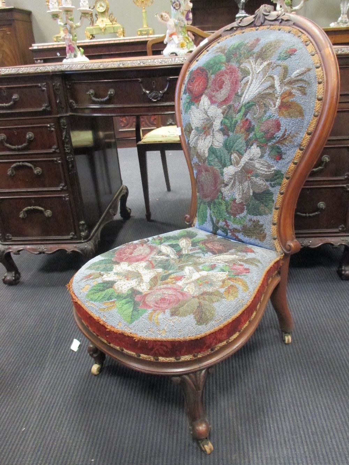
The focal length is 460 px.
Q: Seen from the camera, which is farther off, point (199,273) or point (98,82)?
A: point (98,82)
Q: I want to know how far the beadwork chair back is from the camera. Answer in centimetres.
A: approx. 113.0cm
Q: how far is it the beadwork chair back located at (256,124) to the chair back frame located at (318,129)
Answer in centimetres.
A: approx. 15.8cm
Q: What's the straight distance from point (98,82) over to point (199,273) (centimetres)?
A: approx. 75.2cm
